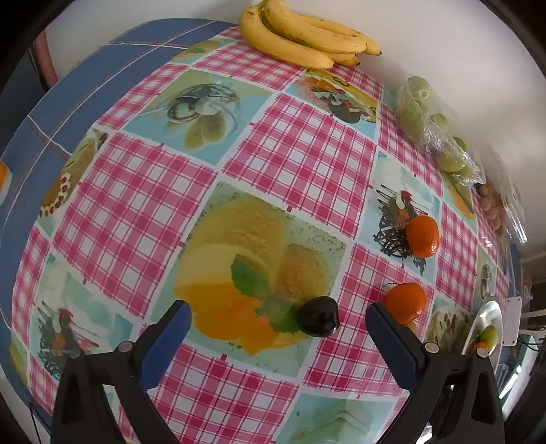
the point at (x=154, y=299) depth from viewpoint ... 12.2 cm.
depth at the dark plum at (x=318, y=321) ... 12.7 cm.
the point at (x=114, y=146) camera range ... 13.6 cm.
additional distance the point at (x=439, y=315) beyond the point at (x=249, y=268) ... 3.2 cm.
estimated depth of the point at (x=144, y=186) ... 13.7 cm.
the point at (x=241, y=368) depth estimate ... 12.4 cm.
